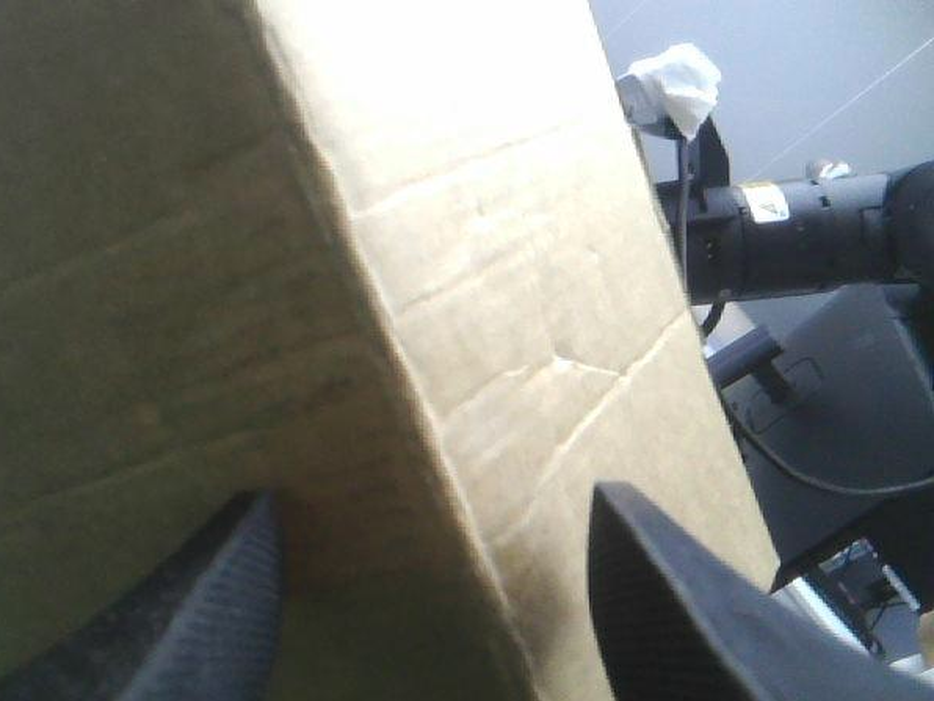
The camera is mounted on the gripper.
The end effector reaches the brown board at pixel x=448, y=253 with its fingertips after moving 0.2 centimeters to the right, 4.1 centimeters up and 1.8 centimeters forward.
